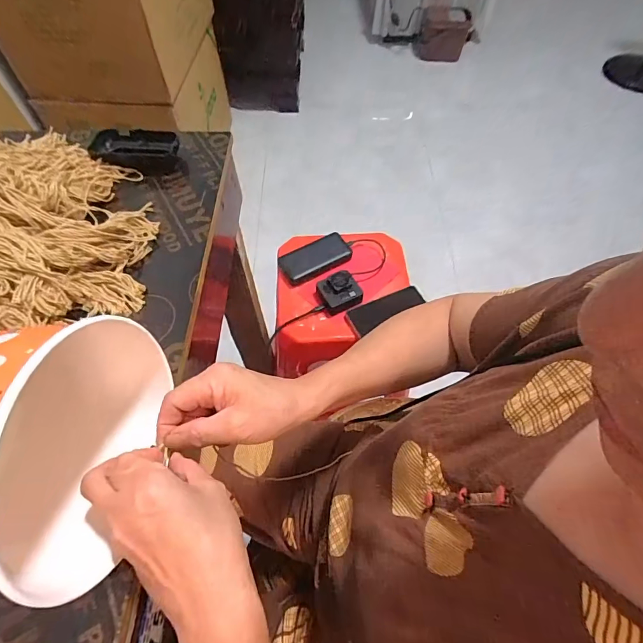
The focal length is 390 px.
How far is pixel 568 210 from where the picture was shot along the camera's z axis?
1.61 metres

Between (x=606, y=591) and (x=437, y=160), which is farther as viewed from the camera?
(x=437, y=160)

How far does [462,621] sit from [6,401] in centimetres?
25.9

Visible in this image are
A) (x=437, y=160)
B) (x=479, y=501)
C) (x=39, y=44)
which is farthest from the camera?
(x=437, y=160)

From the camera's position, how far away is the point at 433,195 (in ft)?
7.07

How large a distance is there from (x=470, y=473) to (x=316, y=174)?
1893mm

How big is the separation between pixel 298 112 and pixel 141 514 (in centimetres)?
225.4

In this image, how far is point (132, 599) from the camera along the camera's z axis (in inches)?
10.78

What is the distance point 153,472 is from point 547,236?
1.78 m

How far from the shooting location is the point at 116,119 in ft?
4.11

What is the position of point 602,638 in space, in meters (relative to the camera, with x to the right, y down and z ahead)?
(0.115, 0.130, 0.160)

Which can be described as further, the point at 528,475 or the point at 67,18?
the point at 67,18

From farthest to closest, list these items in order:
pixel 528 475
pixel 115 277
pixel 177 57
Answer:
pixel 177 57
pixel 115 277
pixel 528 475

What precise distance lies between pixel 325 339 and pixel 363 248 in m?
0.25

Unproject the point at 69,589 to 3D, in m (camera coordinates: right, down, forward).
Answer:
(-0.148, 0.158, 0.229)

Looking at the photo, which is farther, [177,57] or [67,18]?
[177,57]

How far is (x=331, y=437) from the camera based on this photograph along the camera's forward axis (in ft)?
1.69

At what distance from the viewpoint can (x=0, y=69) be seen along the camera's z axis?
106.3cm

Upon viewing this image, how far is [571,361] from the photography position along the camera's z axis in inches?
9.94

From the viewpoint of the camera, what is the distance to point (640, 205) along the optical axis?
1.56 m

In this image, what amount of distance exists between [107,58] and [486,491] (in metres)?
1.32

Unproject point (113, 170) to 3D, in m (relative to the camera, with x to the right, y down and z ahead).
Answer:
(-0.261, -0.189, 0.489)

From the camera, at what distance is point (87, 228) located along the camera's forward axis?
416mm
